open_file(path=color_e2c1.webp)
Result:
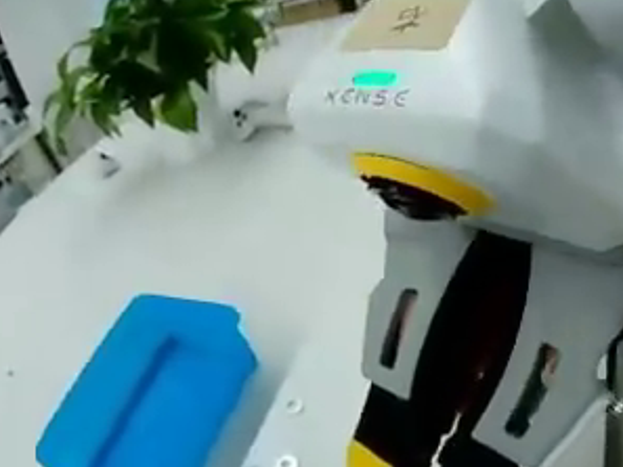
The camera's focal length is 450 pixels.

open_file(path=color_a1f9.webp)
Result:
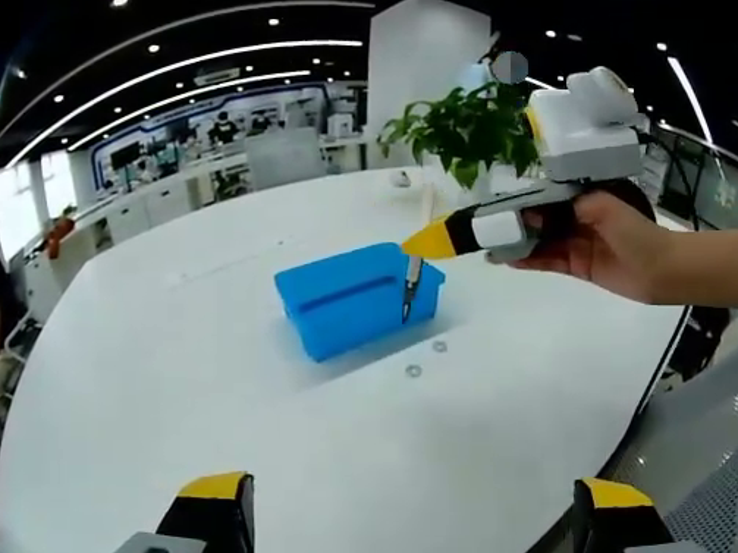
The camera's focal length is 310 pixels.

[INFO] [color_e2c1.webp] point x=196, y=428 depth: 10 inches.
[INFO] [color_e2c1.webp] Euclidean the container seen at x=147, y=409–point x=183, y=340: 3 inches.
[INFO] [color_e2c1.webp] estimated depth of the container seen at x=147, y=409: 13 inches.
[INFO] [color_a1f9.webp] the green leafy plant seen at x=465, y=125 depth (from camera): 23 inches.
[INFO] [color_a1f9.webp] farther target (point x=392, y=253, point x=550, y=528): Point x=392, y=253.
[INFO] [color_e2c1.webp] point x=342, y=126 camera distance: 3 inches.
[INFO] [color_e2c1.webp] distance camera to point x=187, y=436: 10 inches.
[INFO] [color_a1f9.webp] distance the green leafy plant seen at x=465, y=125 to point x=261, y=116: 213 inches.
